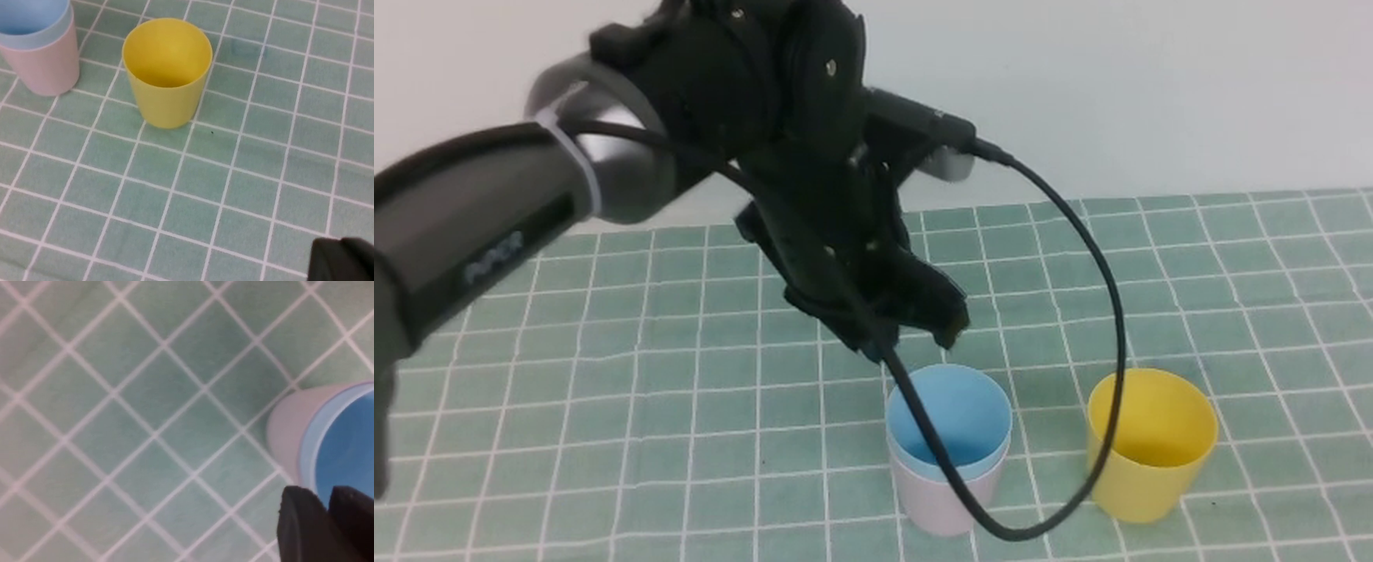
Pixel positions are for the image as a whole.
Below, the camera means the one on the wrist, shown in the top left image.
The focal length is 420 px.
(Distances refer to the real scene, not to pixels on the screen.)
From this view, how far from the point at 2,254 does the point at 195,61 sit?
24.7cm

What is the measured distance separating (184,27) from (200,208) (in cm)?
16.7

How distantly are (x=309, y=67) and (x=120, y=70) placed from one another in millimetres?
211

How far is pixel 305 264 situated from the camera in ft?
1.233

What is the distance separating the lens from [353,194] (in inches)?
16.19

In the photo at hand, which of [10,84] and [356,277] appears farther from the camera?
[10,84]

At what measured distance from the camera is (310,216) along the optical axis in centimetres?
39.8

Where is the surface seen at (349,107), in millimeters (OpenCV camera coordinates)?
(173, -35, 459)

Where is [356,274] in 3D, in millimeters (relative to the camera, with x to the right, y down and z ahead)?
(36, 29, 91)

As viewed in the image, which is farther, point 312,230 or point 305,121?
point 305,121

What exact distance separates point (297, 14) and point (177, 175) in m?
0.258

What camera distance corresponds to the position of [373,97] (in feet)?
1.535

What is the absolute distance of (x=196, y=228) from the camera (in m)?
0.383

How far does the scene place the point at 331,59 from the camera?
1.603 ft

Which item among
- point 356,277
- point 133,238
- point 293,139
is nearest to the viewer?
point 356,277

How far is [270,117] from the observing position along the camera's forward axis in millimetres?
446

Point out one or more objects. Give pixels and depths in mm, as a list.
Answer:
- yellow cup (166,70): 431 mm
- blue cup (23,12): 400 mm
- pink cup (40,66): 386 mm

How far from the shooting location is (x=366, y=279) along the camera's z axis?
0.089 metres
